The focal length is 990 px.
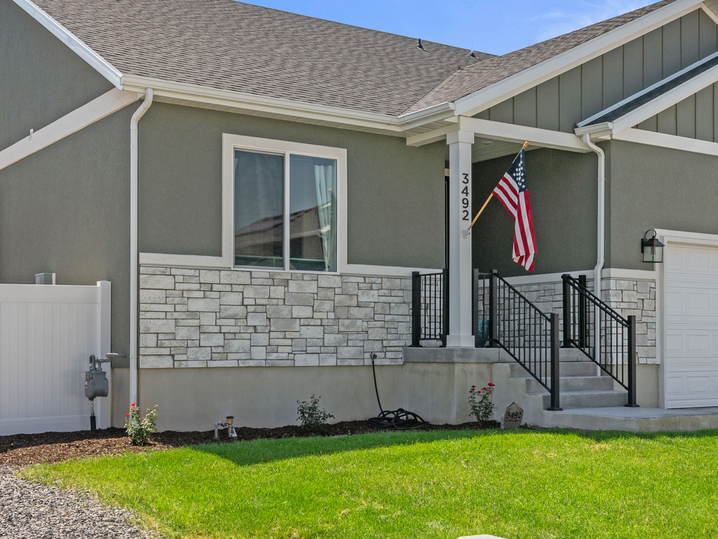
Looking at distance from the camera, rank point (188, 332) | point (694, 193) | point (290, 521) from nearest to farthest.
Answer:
point (290, 521), point (188, 332), point (694, 193)

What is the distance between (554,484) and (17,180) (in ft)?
32.9

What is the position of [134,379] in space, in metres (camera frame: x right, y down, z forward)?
(-2.42, 1.18, 10.84)

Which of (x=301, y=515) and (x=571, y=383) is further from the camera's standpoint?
(x=571, y=383)

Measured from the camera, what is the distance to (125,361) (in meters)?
11.1

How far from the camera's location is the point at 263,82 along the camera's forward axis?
38.8ft

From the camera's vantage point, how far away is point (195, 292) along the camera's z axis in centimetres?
1104

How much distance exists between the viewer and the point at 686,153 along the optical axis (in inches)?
510

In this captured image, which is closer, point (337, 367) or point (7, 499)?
point (7, 499)

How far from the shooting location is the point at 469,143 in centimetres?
1171

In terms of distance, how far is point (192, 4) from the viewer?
49.3ft

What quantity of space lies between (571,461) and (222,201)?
202 inches

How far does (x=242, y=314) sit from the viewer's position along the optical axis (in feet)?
37.0

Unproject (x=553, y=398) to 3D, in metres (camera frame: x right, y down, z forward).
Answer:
(2.16, 1.43, 10.87)

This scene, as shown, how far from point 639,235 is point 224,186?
520 cm

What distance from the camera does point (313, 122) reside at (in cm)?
1181

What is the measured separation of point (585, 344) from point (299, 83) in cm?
475

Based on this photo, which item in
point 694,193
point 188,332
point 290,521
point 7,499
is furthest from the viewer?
point 694,193

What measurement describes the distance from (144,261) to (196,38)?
3.74 meters

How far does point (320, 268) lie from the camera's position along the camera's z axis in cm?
1191

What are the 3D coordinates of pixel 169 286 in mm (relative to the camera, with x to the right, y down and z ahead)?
(-2046, 182, 10882)

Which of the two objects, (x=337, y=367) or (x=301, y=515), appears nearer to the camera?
(x=301, y=515)

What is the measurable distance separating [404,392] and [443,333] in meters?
0.88
